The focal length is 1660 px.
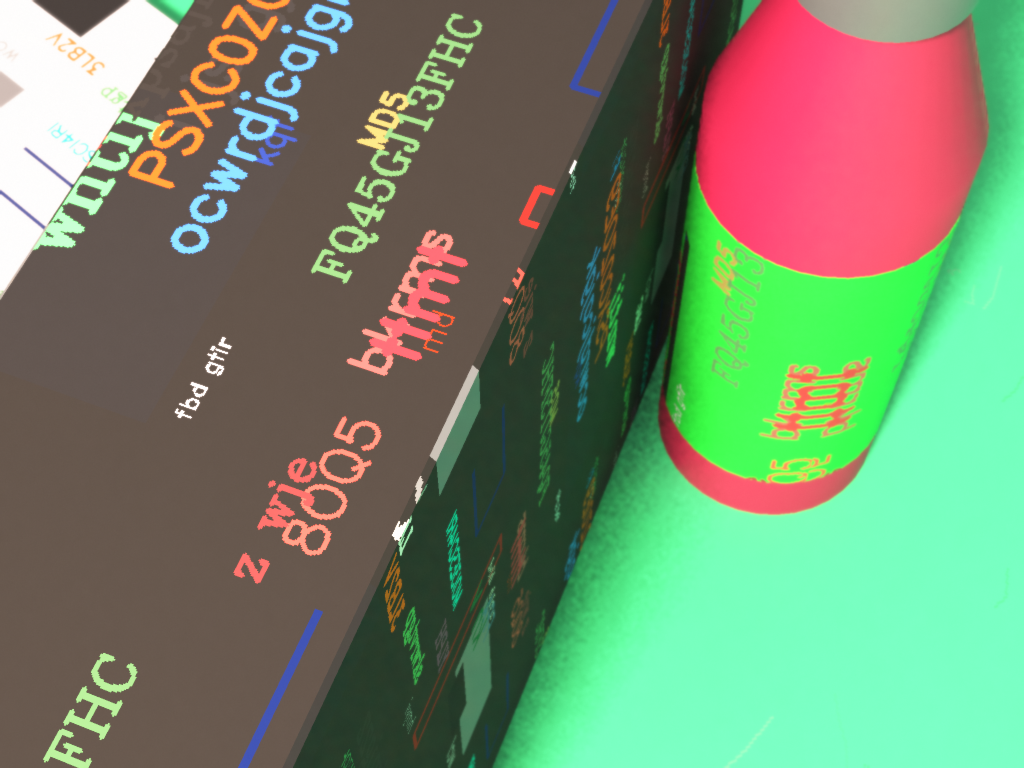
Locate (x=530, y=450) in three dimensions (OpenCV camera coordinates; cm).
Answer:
(0.3, 1.0, 24.9)

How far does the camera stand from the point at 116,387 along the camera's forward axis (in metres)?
0.19

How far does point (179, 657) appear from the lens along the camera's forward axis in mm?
177

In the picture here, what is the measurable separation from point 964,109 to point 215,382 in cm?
13.0

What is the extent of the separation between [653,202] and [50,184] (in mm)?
165

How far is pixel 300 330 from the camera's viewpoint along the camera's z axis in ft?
0.65

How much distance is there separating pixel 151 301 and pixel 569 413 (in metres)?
0.09

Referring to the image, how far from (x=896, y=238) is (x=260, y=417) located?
0.399 ft

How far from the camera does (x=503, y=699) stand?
308mm

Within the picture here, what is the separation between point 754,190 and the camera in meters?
0.27

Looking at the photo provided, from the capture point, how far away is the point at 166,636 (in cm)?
17.9

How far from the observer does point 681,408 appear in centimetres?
33.9

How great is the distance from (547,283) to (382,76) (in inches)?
1.37

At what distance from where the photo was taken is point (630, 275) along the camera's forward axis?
28.9 cm

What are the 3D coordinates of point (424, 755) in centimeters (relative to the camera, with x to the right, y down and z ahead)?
(-1.3, 5.5, 24.6)

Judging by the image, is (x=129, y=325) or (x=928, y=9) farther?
(x=928, y=9)

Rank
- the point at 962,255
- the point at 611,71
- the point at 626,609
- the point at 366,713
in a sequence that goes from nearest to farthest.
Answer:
the point at 366,713 < the point at 611,71 < the point at 626,609 < the point at 962,255

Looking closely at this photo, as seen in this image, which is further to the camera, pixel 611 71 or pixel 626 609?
pixel 626 609

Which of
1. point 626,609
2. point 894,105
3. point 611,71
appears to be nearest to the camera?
point 611,71

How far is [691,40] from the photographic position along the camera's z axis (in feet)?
0.89

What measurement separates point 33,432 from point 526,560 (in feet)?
0.36

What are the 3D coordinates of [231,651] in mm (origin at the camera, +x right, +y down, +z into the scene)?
(-30, 29, 178)
